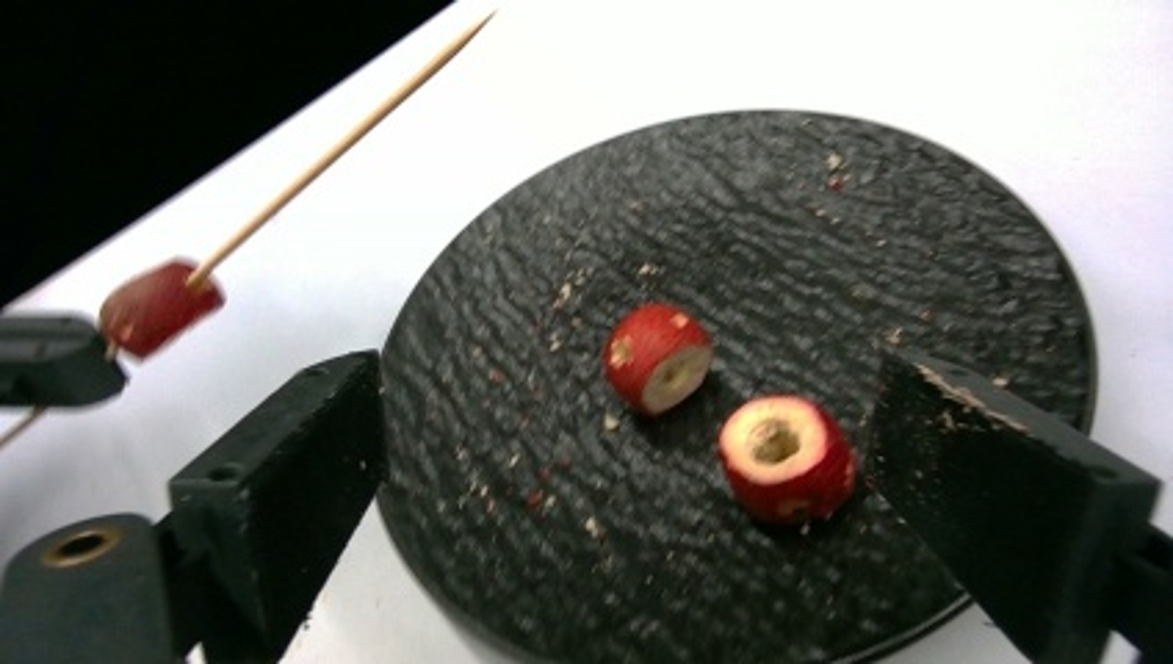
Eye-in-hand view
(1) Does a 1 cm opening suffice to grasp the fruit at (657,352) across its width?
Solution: No
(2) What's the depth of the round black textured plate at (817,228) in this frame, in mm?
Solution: 201 mm
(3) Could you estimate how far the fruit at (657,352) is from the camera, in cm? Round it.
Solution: 16 cm
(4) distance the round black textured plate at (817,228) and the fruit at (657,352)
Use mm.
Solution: 82 mm
